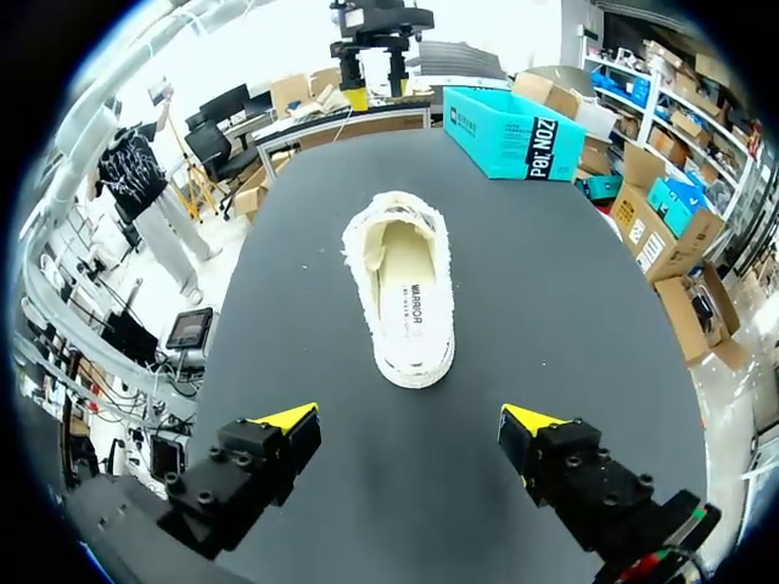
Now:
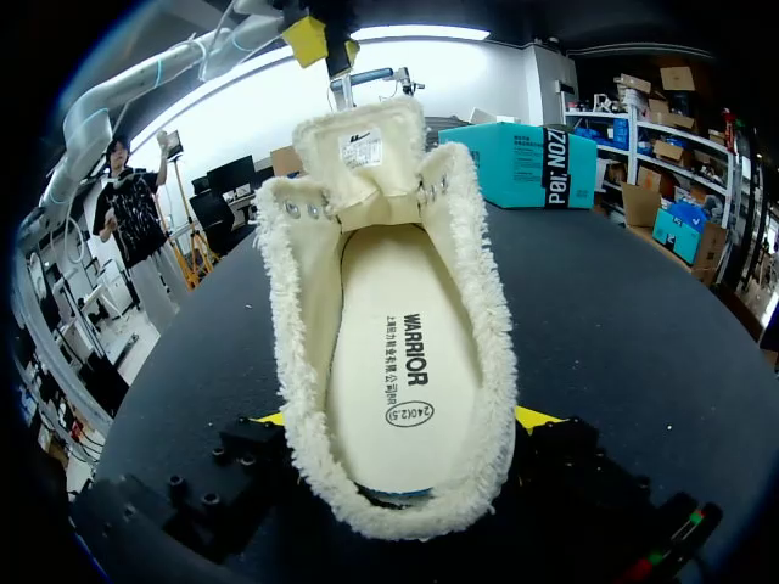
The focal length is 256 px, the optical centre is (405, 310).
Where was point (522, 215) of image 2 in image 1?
[504, 186]
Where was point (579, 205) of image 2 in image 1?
[560, 177]
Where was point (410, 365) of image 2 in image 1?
[414, 313]
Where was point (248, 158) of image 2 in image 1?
[242, 87]
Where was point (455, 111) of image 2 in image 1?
[467, 38]
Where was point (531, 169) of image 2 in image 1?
[517, 150]
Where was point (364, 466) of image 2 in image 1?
[395, 354]
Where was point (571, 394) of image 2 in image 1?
[489, 332]
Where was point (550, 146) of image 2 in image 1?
[538, 132]
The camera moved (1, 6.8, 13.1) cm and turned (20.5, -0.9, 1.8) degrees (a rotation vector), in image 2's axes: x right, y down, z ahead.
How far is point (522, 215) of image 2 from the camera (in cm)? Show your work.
Match in image 1: (504, 186)
Lens distortion: too large to triangulate
Depth by eye: about 34.5 cm
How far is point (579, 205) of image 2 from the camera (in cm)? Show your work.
Match in image 1: (560, 177)
Lens distortion: too large to triangulate
Depth by eye: about 37.4 cm
